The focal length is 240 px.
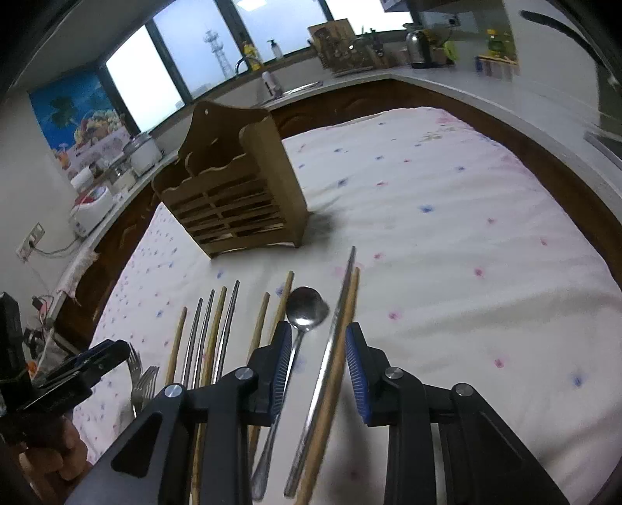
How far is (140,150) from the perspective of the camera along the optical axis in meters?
1.298

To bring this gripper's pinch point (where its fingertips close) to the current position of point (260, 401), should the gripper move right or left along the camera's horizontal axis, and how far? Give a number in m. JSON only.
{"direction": "left", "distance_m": 0.019}

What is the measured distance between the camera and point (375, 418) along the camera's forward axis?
6.4 cm

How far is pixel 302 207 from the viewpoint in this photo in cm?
29.1

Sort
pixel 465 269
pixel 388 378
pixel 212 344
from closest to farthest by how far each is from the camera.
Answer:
pixel 388 378
pixel 465 269
pixel 212 344

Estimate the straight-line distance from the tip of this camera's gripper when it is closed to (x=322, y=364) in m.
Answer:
0.060

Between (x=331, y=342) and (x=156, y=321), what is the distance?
0.256 m

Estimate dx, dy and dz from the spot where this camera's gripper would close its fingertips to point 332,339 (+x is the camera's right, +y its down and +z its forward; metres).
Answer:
(0.012, 0.023, 0.056)

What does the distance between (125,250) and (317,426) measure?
1295mm

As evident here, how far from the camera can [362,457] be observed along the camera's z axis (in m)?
0.117

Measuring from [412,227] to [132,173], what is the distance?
6.082 feet

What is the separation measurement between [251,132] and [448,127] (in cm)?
38.8

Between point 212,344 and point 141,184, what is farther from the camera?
point 141,184

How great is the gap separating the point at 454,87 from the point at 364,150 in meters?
0.411

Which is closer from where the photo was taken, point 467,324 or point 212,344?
point 467,324

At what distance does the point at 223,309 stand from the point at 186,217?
12.8cm

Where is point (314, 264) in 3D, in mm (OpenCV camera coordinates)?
(-1, -1, 246)

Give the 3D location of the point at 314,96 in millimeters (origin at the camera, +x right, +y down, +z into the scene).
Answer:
(-5, -866, 1005)

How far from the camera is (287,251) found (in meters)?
0.274

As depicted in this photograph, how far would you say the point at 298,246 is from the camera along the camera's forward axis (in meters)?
0.272

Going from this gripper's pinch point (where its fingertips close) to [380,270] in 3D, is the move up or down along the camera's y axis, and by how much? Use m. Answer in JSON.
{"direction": "up", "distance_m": 0.032}

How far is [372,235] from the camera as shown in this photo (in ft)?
0.802

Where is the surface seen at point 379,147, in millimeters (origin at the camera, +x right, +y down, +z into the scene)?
(113, -209, 375)

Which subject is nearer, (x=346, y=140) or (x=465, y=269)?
(x=465, y=269)

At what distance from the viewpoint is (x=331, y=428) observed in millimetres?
138

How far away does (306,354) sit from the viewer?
0.603ft

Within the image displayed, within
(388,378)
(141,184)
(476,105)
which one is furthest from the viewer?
(141,184)
